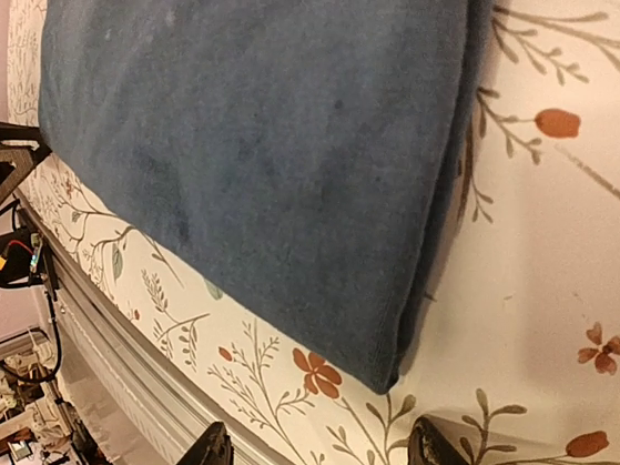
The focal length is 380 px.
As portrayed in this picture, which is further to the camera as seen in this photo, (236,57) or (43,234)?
(43,234)

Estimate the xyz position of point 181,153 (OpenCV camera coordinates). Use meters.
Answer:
(-0.041, -0.025, 0.114)

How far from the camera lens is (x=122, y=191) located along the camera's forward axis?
0.146 m

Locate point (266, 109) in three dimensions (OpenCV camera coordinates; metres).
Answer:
(-0.010, -0.029, 0.086)

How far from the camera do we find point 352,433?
0.356 feet

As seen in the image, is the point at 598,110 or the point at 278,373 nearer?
the point at 598,110

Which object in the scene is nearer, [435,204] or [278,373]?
[435,204]

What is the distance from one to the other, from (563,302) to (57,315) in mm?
535

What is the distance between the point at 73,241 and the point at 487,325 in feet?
0.974

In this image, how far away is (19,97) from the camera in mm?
355

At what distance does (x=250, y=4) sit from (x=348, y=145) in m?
0.046

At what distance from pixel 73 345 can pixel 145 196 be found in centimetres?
36.6

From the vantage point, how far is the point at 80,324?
0.321m

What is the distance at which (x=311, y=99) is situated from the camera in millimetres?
78

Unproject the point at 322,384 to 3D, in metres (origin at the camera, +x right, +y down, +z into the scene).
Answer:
(0.004, 0.047, 0.111)

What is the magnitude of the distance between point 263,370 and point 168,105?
9.7cm

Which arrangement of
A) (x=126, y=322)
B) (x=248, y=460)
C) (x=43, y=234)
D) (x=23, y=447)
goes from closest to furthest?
(x=248, y=460), (x=126, y=322), (x=43, y=234), (x=23, y=447)

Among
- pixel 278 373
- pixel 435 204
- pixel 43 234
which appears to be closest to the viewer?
pixel 435 204

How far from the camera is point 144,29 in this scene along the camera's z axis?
0.371ft

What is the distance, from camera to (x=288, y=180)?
87 mm

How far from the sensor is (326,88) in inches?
2.94

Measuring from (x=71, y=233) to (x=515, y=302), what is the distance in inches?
11.99

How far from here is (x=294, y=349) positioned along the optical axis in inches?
4.56
